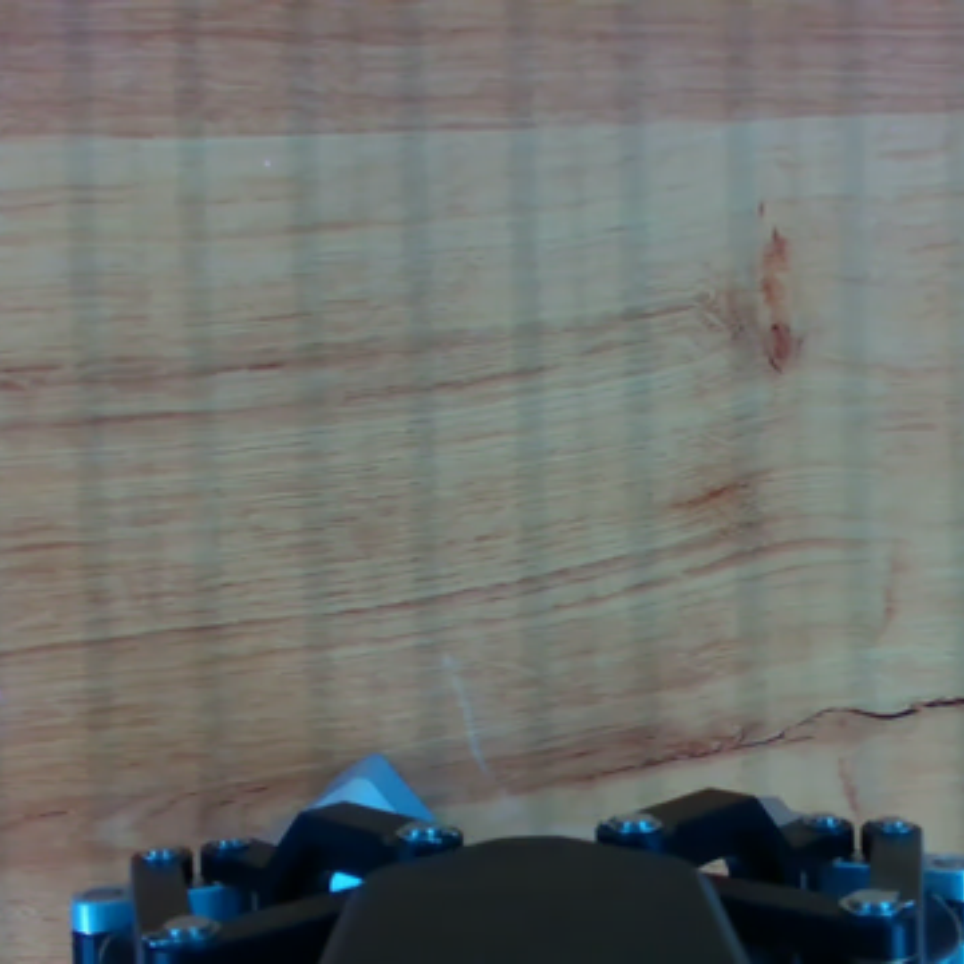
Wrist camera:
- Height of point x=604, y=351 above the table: 0.000 metres
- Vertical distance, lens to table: 0.449 metres
